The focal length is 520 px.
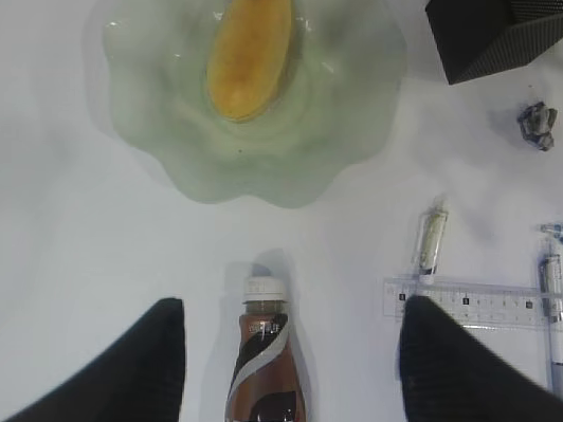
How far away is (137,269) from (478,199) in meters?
0.282

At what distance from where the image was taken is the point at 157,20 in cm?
39.7

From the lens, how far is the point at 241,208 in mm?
420

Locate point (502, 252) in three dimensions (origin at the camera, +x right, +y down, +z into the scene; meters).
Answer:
(0.179, 0.033, 0.425)

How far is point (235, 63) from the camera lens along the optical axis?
1.201ft

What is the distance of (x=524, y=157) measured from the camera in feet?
1.433

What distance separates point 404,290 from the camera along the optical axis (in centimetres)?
41.6

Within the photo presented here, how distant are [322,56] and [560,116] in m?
0.209

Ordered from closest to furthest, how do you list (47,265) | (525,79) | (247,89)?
(247,89) < (47,265) < (525,79)

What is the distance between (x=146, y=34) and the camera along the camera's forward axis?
395mm

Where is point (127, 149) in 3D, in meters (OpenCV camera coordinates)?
(-0.125, -0.050, 0.422)

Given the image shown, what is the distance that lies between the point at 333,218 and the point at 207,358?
0.482 feet

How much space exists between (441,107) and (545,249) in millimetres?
143

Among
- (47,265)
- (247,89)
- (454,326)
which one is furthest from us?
(47,265)

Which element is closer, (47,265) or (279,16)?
(279,16)

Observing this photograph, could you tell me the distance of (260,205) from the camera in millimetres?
421

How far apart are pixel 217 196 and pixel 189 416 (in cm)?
16.9

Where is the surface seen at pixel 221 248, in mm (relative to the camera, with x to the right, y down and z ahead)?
(-48, 29, 415)

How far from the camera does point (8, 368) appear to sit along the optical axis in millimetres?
398

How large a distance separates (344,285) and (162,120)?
192mm

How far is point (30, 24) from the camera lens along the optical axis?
0.431 m

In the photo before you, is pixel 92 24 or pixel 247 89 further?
pixel 92 24

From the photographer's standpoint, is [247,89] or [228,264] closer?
[247,89]
